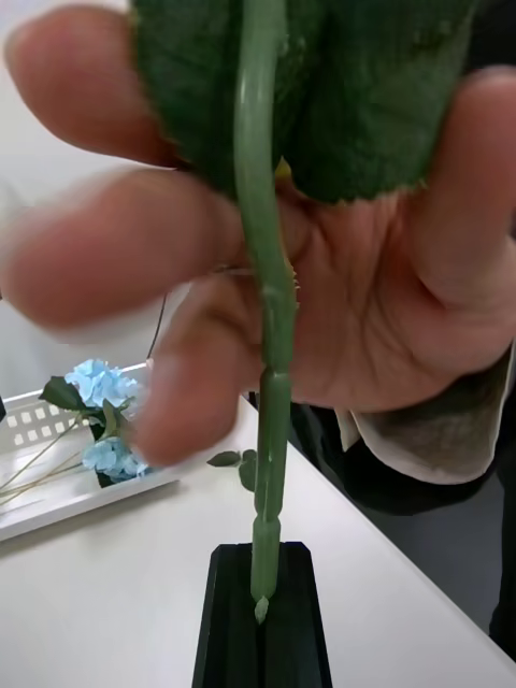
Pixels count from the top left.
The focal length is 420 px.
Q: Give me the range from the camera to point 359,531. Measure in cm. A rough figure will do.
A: 57 centimetres.
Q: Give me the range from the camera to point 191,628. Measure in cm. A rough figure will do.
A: 47 centimetres.
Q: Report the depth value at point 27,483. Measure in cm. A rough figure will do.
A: 72 centimetres.
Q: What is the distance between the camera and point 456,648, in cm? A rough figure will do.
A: 42 centimetres.
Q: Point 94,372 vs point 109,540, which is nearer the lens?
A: Point 109,540.
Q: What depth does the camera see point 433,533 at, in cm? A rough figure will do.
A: 146 centimetres.
